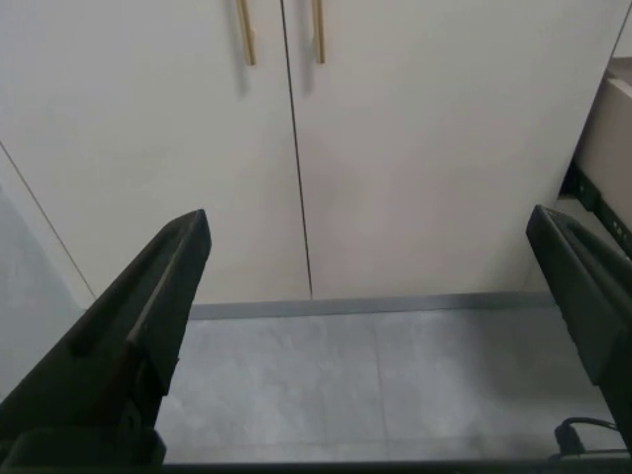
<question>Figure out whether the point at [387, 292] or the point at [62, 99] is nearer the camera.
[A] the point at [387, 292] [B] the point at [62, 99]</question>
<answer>B</answer>
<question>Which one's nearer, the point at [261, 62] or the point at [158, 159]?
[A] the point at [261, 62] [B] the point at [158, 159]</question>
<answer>A</answer>
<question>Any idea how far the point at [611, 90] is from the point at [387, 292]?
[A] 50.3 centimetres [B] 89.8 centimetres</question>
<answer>A</answer>
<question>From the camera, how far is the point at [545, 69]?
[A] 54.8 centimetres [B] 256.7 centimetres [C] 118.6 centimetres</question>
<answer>A</answer>
